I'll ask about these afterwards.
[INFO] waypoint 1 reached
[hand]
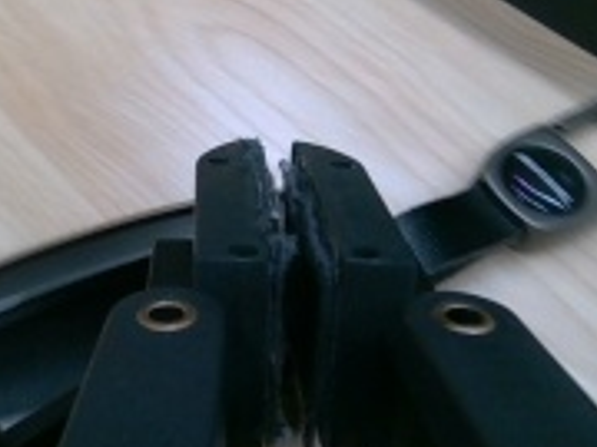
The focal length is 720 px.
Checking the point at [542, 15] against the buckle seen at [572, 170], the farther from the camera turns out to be the point at [542, 15].
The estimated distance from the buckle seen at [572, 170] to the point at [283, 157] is 5.3 cm.
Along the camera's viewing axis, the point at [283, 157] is 14.0 cm out.
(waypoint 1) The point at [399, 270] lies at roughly 7.5 cm from the camera.
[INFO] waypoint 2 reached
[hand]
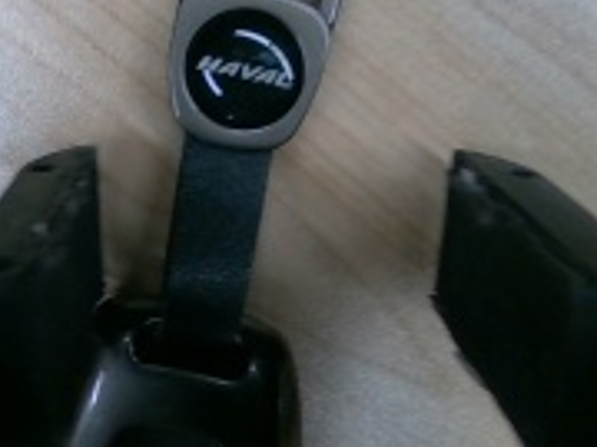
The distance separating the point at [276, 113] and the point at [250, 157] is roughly 0.7 cm.
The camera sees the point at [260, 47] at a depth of 9.2 cm.
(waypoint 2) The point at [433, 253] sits 11.4 cm from the camera.
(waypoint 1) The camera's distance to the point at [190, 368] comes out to 6.4 cm.
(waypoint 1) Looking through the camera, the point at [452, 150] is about 14.5 cm away.
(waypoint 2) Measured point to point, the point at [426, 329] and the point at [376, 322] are 0.8 cm apart.
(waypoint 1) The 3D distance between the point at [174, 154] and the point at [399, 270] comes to 7.3 cm.
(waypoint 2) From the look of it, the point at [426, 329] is 11.8 cm from the camera.
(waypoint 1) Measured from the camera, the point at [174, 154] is 13.7 cm away.
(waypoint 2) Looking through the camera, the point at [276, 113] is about 9.5 cm away.
